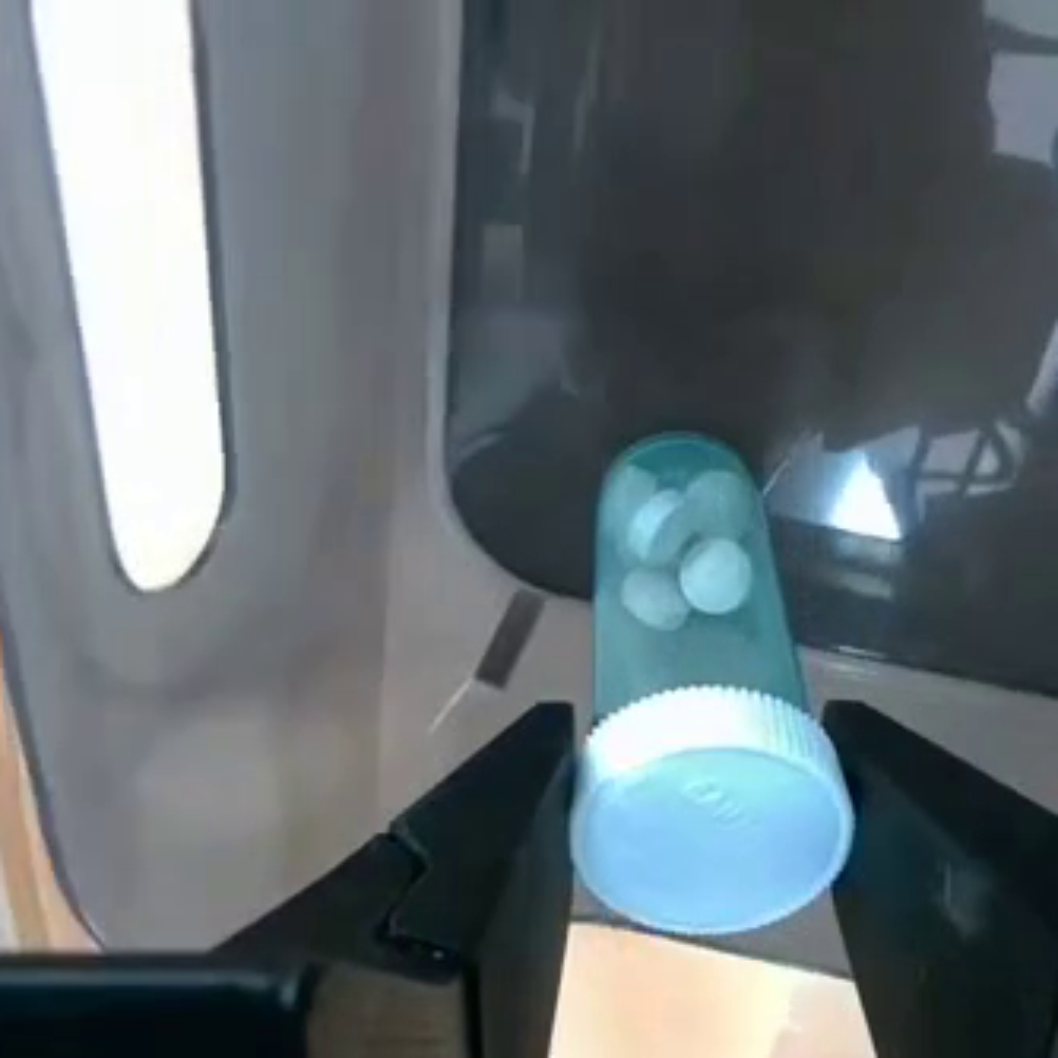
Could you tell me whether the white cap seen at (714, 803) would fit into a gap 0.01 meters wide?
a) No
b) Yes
a
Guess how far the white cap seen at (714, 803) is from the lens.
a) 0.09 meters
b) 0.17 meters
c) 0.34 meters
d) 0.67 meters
a
